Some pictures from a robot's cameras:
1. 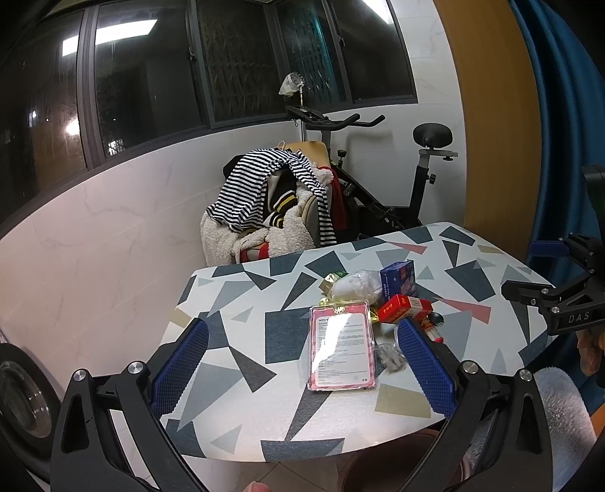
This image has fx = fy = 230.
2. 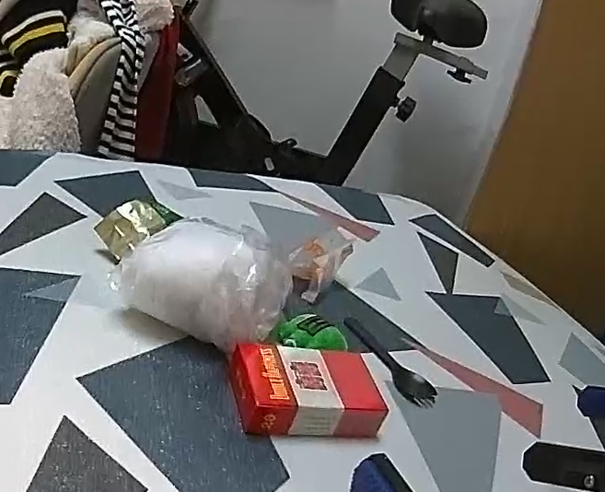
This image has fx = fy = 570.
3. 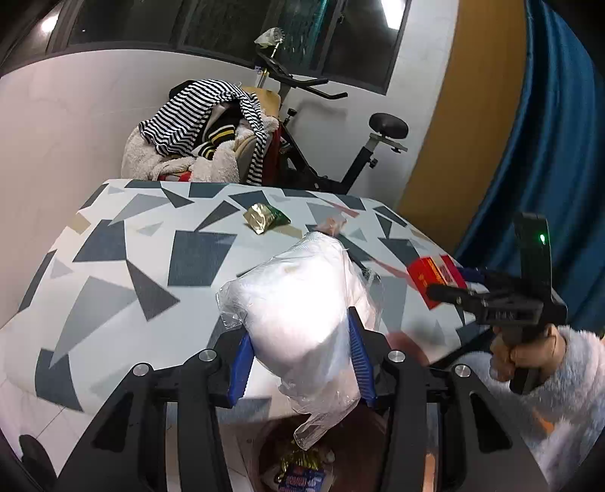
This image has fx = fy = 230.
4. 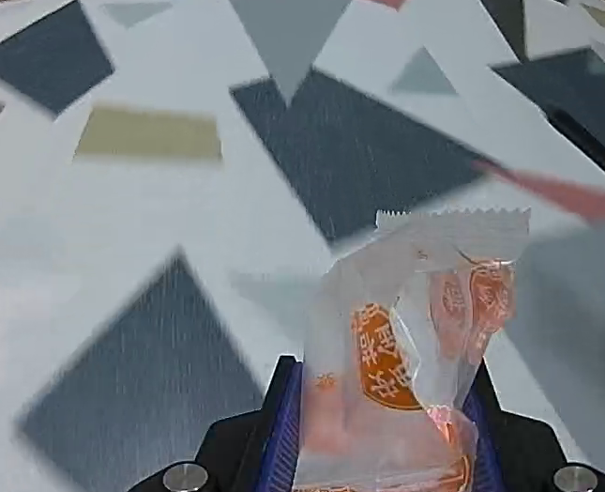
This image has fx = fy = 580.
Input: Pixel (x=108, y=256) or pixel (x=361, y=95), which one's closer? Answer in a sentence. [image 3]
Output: Checking pixel (x=361, y=95) against pixel (x=108, y=256), the one with less depth is pixel (x=108, y=256).
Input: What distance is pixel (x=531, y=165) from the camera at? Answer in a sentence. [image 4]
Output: Pixel (x=531, y=165) sits 12.4 inches from the camera.
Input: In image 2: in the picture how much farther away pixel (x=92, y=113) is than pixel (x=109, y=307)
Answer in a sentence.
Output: Pixel (x=92, y=113) sits deeper in the scene than pixel (x=109, y=307), by 15.0 inches.
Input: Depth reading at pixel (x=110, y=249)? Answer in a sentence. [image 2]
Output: Relative to the camera, pixel (x=110, y=249) sits at a depth of 16.6 inches.
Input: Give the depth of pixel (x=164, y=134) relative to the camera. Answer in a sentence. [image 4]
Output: The depth of pixel (x=164, y=134) is 12.5 inches.
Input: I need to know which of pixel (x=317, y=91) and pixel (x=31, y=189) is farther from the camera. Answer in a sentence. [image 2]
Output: Of pixel (x=317, y=91) and pixel (x=31, y=189), the one with the larger depth is pixel (x=317, y=91).
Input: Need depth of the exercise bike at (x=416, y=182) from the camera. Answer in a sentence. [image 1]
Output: The distance between the camera and the exercise bike at (x=416, y=182) comes out to 40.1 inches.
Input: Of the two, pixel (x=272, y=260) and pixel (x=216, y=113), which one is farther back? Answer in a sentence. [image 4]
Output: As for pixel (x=272, y=260) and pixel (x=216, y=113), the farther away is pixel (x=216, y=113).
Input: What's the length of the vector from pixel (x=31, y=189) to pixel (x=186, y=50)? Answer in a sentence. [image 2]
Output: The distance separating pixel (x=31, y=189) and pixel (x=186, y=50) is roughly 32.9 inches.
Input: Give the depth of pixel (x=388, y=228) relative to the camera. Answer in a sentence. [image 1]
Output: The camera sees pixel (x=388, y=228) at a depth of 47.2 inches.
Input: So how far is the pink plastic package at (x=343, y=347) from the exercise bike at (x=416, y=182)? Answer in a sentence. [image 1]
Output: The distance from the pink plastic package at (x=343, y=347) to the exercise bike at (x=416, y=182) is 38.3 inches.
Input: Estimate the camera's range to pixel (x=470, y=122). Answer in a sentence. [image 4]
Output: The estimated depth of pixel (x=470, y=122) from the camera is 13.3 inches.
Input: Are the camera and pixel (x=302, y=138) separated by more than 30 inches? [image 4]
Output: no
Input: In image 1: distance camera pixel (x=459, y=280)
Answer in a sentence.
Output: The z-distance from the camera to pixel (x=459, y=280) is 18.0 inches.
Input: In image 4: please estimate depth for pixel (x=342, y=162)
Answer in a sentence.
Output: The depth at pixel (x=342, y=162) is 12.2 inches.
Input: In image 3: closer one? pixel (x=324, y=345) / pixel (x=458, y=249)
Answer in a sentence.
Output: Of pixel (x=324, y=345) and pixel (x=458, y=249), nearest the camera position is pixel (x=324, y=345).
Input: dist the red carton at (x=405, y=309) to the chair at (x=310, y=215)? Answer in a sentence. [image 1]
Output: The distance of the red carton at (x=405, y=309) from the chair at (x=310, y=215) is about 22.9 inches.
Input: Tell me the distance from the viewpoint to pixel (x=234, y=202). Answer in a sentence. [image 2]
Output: Judging by eye, pixel (x=234, y=202) is 24.3 inches from the camera.
